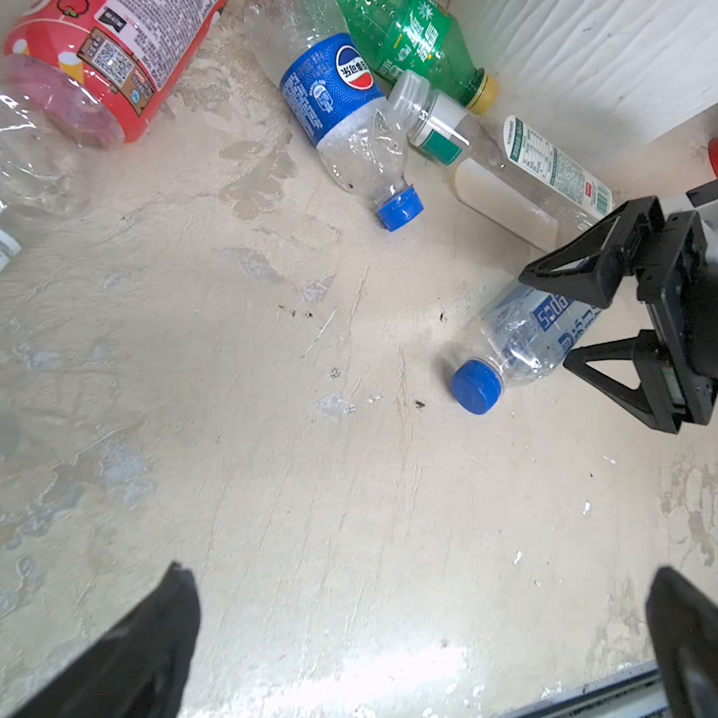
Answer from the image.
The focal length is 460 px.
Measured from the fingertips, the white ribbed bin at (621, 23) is 35 cm away.
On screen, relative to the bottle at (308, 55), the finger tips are lower.
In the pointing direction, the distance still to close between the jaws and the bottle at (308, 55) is 25 cm.
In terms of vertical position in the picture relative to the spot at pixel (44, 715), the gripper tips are further up.
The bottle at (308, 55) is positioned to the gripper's left.
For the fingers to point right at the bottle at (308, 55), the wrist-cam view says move up.
